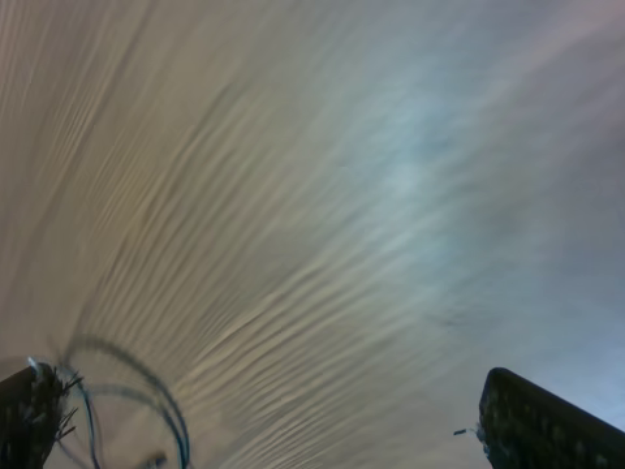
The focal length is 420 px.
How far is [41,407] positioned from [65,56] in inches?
13.56

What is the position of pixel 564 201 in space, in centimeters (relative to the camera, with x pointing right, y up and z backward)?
(11.7, 1.6, -20.7)

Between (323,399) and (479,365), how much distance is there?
0.11 meters

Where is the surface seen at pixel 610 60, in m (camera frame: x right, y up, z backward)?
(0.124, 0.073, -0.187)

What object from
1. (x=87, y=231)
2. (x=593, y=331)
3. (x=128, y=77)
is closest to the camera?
(x=593, y=331)

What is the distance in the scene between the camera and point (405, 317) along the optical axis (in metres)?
0.26

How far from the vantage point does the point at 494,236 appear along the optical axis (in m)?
0.23

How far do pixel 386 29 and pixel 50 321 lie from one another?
1.467 ft

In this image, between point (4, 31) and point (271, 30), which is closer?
point (271, 30)

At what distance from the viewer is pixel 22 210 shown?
1.361 ft

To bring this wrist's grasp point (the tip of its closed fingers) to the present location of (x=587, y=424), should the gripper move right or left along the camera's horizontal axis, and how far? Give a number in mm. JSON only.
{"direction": "right", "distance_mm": 52}

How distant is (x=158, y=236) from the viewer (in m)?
0.33

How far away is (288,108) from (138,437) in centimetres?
37.0

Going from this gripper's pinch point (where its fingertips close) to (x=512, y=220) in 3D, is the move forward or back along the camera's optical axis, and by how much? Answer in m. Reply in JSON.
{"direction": "forward", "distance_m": 0.124}

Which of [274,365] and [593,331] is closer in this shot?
[593,331]

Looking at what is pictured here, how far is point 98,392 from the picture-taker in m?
0.44

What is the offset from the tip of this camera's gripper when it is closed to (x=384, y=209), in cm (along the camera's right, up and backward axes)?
(4.9, 4.9, -15.1)

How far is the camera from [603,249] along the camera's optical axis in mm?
205

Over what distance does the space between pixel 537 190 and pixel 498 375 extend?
0.14 meters

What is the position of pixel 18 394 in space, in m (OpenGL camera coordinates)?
(-0.054, -0.030, -0.074)

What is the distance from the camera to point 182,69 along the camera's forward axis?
283 millimetres

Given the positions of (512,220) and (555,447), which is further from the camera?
(512,220)

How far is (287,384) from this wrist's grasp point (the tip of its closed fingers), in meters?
0.23

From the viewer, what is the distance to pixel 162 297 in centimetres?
35.1

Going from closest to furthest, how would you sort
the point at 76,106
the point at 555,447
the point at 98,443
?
the point at 555,447 < the point at 76,106 < the point at 98,443

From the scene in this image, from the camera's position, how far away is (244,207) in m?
0.29

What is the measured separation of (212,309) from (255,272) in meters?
0.06
